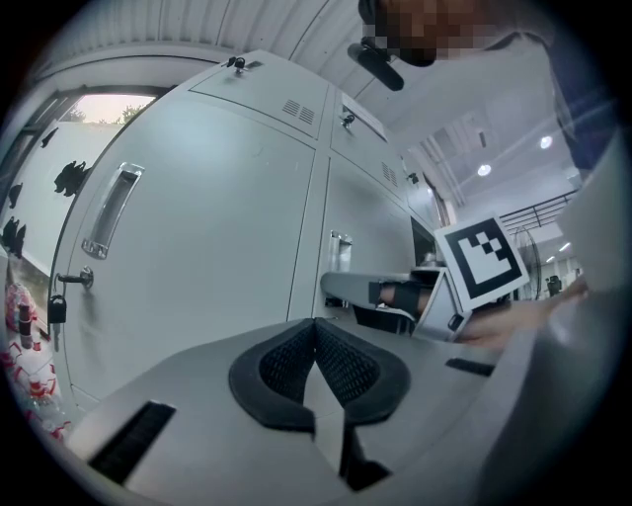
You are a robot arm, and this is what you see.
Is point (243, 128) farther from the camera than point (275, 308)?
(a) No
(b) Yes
b
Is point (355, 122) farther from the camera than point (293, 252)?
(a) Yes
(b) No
a
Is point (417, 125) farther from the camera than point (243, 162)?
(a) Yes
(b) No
a
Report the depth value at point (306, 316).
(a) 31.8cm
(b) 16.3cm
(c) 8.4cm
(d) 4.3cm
b
